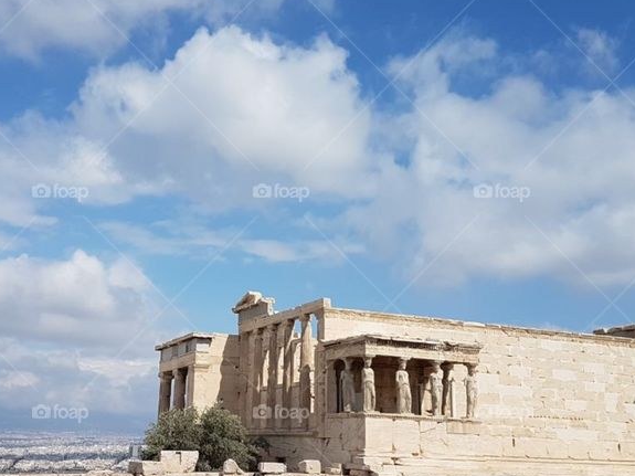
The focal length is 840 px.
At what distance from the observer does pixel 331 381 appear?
28513 millimetres

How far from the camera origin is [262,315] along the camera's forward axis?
33.0 metres

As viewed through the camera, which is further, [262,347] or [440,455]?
[262,347]

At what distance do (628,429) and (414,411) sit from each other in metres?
9.86

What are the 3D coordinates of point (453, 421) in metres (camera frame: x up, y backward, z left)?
(-6.09, -27.93, -4.47)

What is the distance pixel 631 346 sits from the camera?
35661mm

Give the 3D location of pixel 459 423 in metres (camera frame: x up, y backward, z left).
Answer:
(-6.19, -28.10, -4.71)

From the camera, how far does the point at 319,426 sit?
28.2 metres

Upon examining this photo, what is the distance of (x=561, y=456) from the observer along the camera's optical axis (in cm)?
3185

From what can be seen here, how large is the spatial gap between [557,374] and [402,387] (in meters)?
8.76

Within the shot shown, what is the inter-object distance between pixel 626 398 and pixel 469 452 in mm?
9827

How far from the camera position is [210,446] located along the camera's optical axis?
87.9 feet

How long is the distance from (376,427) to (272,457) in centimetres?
566

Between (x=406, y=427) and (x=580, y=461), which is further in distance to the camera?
(x=580, y=461)

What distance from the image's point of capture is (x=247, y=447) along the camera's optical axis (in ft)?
91.1

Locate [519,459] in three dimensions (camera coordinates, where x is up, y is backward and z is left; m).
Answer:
(-7.85, -29.91, -7.09)

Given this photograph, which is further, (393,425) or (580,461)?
(580,461)

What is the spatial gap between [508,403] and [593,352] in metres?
5.29

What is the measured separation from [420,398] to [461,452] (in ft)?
9.43

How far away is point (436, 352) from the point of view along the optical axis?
28.2 meters

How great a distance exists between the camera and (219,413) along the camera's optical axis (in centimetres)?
2799
